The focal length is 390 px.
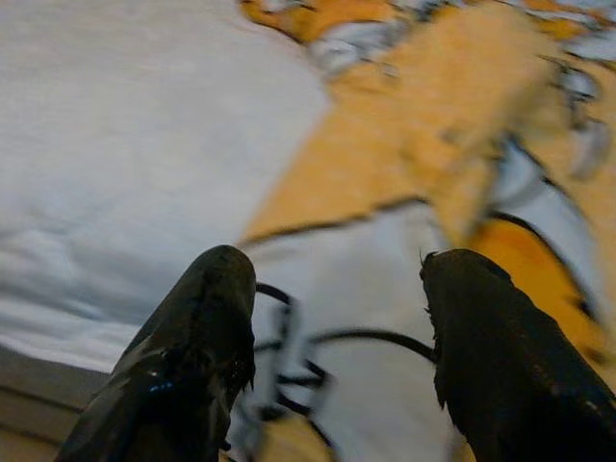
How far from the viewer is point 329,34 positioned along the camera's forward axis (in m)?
0.506

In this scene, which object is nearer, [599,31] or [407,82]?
[407,82]

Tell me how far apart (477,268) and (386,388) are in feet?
0.527

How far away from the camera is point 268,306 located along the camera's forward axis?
0.834 feet

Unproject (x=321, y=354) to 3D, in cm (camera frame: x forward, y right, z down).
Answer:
(23.8, 0.8, 7.8)

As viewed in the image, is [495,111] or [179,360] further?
[495,111]

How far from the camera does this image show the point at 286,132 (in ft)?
1.306

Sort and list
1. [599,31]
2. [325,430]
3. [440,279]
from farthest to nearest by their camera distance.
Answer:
[599,31] > [325,430] > [440,279]

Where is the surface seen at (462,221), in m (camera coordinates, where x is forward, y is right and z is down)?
(0.246, 0.097, -0.003)

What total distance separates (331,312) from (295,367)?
0.139 feet

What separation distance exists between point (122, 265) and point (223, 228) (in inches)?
3.79

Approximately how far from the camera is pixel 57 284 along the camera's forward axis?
350 mm

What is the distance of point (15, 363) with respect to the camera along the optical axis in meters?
0.366

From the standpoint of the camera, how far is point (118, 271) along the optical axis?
1.089ft

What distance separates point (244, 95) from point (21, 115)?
27.3 centimetres

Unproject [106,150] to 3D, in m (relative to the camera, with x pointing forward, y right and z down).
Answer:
(0.404, -0.213, -0.080)

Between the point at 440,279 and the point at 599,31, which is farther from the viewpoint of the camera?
the point at 599,31

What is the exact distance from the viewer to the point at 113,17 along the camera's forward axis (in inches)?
30.33

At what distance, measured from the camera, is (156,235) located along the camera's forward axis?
328 mm

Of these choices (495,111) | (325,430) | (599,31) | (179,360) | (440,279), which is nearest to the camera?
(179,360)

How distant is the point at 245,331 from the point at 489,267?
5.6 cm

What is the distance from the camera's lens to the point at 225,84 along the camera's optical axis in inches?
19.59

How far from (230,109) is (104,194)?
0.553 feet
